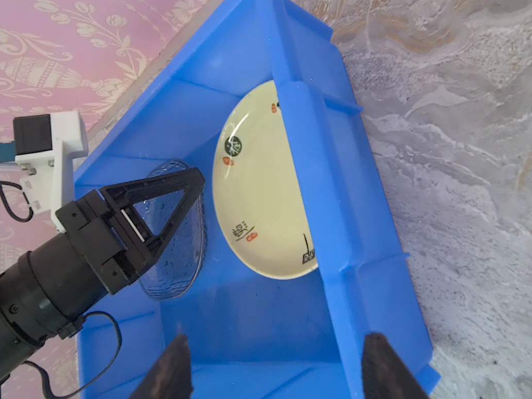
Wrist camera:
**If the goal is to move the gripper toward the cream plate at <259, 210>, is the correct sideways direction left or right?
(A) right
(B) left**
B

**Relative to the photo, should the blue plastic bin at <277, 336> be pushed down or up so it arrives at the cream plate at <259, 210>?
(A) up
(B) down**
A

